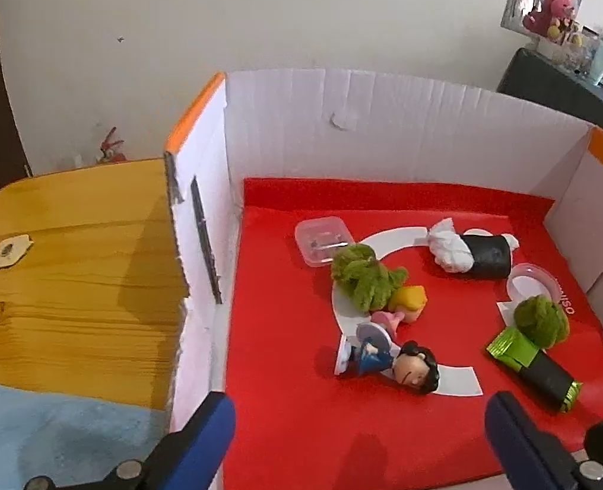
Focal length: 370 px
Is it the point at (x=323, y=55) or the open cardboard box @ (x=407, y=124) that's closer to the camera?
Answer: The open cardboard box @ (x=407, y=124)
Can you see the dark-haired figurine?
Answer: Yep
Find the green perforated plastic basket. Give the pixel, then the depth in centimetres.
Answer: I can't see the green perforated plastic basket here.
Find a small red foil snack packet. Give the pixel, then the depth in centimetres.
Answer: I can't spot any small red foil snack packet.
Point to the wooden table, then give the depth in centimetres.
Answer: (x=63, y=290), 23 cm
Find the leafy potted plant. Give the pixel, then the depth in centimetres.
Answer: This photo doesn't show any leafy potted plant.
